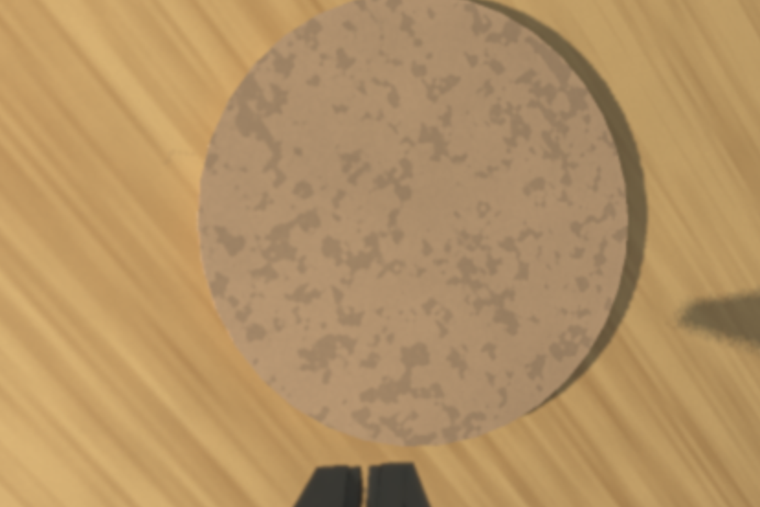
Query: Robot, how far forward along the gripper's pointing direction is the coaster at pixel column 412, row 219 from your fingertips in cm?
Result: Approx. 5.8 cm.
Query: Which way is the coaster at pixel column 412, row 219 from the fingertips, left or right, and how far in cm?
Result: 0.6 cm to the right.
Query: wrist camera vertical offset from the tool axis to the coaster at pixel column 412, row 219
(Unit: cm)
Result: 1.1 cm up.
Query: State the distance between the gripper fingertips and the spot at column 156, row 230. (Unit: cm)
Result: Approx. 6.3 cm.
